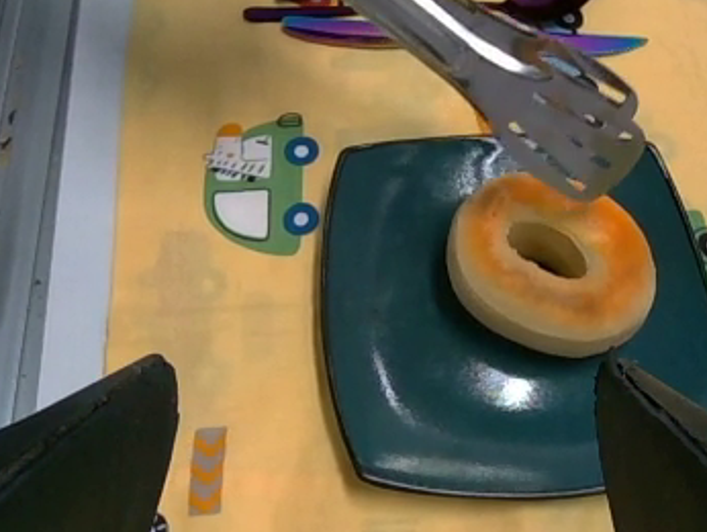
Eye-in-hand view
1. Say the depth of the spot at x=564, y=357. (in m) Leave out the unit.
0.347
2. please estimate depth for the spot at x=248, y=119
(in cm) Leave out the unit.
44.5
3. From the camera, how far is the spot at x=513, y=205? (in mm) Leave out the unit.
365
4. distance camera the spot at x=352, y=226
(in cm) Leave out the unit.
38.7
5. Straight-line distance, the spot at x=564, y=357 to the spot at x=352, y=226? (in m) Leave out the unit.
0.118
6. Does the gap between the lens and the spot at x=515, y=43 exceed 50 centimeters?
no
